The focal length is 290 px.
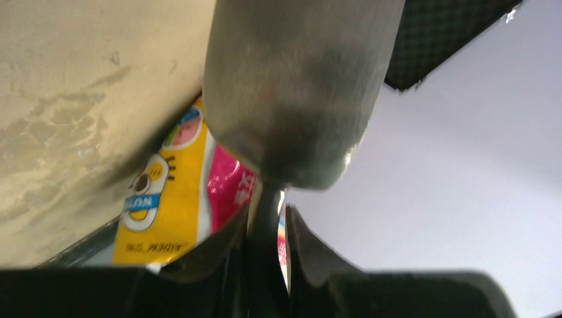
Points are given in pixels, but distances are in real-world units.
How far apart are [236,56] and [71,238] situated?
43.6 centimetres

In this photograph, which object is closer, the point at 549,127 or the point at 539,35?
the point at 539,35

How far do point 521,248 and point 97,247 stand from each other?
3.158 feet

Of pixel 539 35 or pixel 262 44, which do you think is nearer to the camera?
pixel 262 44

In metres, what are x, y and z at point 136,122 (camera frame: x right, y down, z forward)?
(-0.151, -0.039, 0.288)

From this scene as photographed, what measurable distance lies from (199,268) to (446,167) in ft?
2.50

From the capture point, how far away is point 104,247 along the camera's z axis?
53.7 cm

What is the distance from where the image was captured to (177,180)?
333 mm

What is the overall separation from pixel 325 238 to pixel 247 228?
82.6 cm

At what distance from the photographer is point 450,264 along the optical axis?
79.1cm

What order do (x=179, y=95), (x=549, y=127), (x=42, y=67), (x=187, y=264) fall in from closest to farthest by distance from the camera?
1. (x=187, y=264)
2. (x=42, y=67)
3. (x=179, y=95)
4. (x=549, y=127)

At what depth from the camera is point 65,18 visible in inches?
5.67

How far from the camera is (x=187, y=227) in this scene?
324mm

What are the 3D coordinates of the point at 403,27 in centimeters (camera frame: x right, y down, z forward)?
(22.6, -25.7, 54.2)

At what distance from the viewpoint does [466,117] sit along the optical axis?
651 mm

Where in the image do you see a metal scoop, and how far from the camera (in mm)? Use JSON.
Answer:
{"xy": [298, 86], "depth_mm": 85}

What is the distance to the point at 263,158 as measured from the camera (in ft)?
0.31

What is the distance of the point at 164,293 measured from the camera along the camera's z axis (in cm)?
3.8
